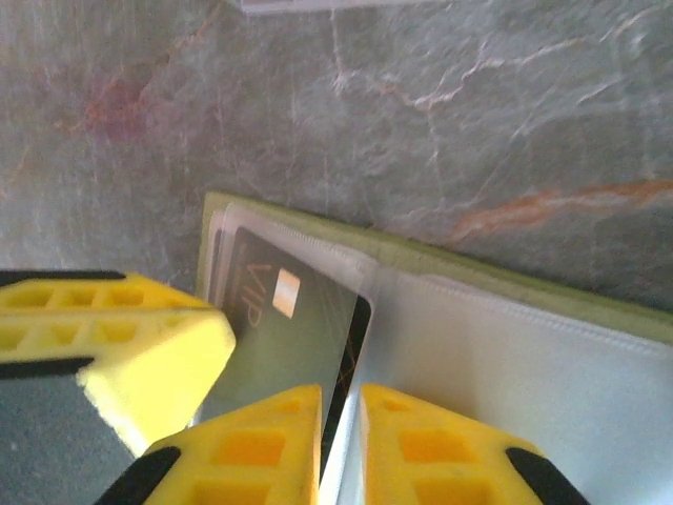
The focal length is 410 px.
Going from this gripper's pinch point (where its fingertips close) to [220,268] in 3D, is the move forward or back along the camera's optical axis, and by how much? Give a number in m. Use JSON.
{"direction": "forward", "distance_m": 0.042}

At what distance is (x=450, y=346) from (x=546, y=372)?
0.059ft

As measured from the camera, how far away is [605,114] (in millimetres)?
73

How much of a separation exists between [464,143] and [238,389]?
99 millimetres

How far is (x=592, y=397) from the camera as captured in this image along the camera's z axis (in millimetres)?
70

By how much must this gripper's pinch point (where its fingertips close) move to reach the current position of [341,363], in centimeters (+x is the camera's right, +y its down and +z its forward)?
(0.0, -0.7, 0.7)

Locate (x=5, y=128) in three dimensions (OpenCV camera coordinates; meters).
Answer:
(-0.227, -0.081, 0.276)

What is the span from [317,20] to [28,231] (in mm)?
255

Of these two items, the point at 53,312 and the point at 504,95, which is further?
the point at 53,312

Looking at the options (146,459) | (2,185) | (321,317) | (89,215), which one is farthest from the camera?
(2,185)

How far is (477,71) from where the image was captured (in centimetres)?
8.6

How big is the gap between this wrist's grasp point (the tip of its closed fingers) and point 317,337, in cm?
1.8

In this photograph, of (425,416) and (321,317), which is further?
(321,317)

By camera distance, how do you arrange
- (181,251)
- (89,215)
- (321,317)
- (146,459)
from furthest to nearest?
1. (89,215)
2. (181,251)
3. (321,317)
4. (146,459)

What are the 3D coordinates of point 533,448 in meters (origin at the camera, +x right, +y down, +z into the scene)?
(0.030, 0.031, 0.064)

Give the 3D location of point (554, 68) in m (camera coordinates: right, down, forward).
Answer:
(0.040, -0.034, 0.077)

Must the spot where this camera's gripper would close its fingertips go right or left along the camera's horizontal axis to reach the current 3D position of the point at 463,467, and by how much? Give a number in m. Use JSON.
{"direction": "right", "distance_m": 0.017}

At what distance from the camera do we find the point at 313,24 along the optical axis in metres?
0.11

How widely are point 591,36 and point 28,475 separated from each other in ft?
0.48

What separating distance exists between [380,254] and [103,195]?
0.524ft

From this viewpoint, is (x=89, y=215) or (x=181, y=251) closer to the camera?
(x=181, y=251)

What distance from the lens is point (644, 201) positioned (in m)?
0.07

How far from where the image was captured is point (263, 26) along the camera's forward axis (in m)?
0.12

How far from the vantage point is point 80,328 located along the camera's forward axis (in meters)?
0.10

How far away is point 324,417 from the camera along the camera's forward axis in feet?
0.34

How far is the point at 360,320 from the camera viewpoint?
96 millimetres

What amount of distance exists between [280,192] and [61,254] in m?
0.18
